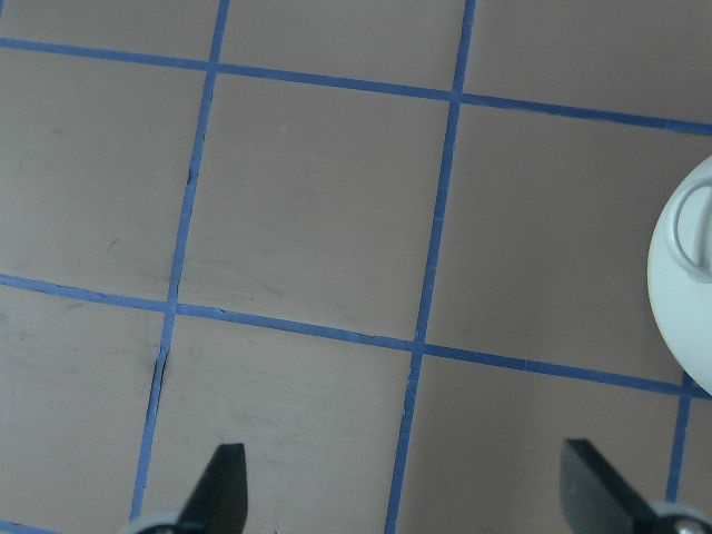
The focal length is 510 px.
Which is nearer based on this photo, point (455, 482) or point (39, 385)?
point (455, 482)

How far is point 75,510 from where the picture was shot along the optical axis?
19.44 inches

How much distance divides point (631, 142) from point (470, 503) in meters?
0.360

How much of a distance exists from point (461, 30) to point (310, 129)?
0.560 ft

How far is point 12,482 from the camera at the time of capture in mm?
500

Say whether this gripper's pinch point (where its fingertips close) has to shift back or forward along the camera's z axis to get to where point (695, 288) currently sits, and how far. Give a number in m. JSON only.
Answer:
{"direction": "forward", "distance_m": 0.217}

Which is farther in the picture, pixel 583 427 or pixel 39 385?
pixel 39 385

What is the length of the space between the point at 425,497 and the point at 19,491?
39.4 centimetres

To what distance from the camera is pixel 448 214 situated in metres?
0.481

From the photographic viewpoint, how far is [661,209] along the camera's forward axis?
1.528ft

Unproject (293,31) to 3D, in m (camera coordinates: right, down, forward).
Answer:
(-0.066, -0.229, 0.502)

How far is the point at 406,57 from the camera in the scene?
0.492 m

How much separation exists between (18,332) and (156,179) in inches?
8.05

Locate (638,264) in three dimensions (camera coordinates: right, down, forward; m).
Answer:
(0.251, -0.002, 0.465)

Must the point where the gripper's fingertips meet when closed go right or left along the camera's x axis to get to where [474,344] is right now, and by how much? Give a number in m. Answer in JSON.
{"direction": "right", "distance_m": 0.092}

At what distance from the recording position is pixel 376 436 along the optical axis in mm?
475

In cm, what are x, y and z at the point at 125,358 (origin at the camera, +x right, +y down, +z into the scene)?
(-22.8, 9.0, 49.8)

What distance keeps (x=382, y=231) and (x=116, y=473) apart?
13.55 inches

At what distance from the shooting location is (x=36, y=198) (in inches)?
20.24

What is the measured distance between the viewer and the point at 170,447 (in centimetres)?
48.9

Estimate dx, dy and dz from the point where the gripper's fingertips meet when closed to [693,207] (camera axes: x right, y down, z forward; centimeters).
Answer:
(22.5, -10.0, 20.4)

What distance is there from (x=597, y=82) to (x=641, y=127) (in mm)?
57

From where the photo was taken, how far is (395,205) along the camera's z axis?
48.5 centimetres

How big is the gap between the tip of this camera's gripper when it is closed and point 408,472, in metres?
0.338
